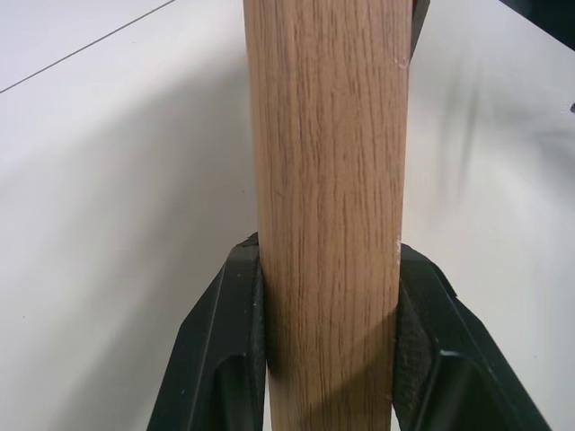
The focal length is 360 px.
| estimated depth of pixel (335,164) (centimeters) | 6.7 |
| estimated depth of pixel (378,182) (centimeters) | 6.9 |
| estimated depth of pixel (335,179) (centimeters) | 6.7 |
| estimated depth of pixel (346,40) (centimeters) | 6.5 |
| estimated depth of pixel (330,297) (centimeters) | 6.8 |
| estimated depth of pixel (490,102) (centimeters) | 32.0 |
